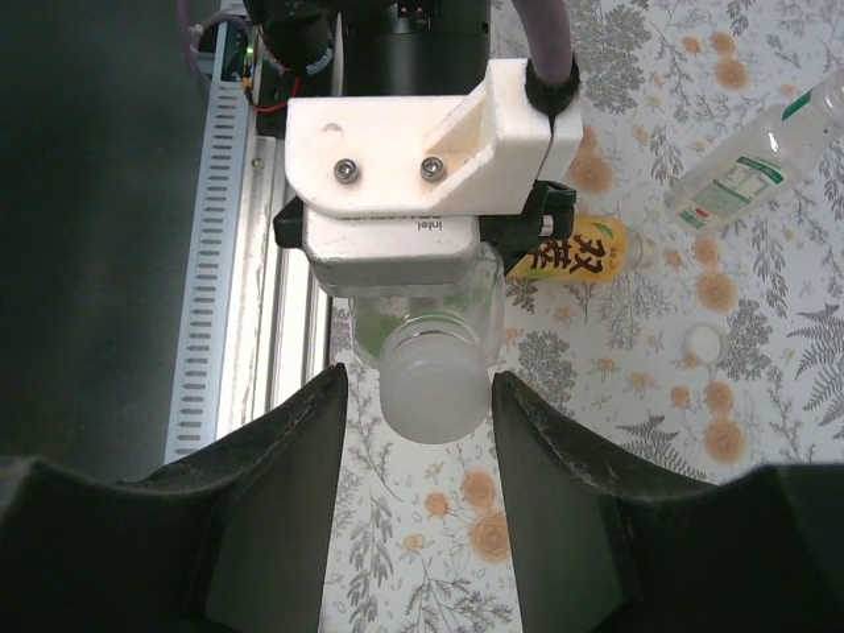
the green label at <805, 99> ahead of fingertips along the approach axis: 28.2 cm
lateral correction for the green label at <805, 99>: right
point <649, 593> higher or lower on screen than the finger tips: lower
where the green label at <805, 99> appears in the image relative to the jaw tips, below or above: above
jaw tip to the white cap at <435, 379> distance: 0.7 cm
